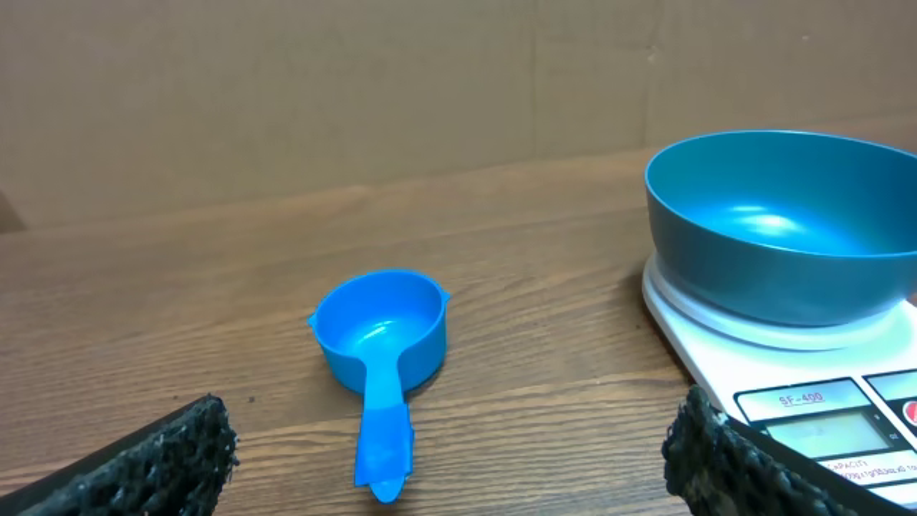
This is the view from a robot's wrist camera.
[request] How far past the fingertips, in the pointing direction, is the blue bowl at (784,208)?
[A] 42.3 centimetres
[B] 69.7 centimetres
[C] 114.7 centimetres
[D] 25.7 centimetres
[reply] [D] 25.7 centimetres
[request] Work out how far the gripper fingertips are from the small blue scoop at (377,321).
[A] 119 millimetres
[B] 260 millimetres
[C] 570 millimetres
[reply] [B] 260 millimetres
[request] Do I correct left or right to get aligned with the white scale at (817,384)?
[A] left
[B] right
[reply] [B] right
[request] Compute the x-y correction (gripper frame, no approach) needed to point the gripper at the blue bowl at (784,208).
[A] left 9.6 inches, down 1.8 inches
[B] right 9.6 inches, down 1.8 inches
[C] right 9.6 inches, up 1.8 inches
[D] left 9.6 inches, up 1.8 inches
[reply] [B] right 9.6 inches, down 1.8 inches
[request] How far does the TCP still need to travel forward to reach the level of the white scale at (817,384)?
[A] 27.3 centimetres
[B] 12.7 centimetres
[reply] [B] 12.7 centimetres
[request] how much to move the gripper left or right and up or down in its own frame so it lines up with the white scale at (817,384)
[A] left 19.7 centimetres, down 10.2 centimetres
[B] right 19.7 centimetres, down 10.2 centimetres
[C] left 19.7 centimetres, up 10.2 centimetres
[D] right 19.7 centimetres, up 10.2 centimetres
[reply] [B] right 19.7 centimetres, down 10.2 centimetres
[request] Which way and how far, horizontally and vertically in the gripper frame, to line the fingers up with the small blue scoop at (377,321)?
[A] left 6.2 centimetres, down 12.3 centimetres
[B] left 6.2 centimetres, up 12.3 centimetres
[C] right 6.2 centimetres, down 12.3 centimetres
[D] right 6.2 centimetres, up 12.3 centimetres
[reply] [A] left 6.2 centimetres, down 12.3 centimetres
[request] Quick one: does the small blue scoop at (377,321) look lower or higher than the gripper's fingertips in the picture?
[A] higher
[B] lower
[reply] [A] higher
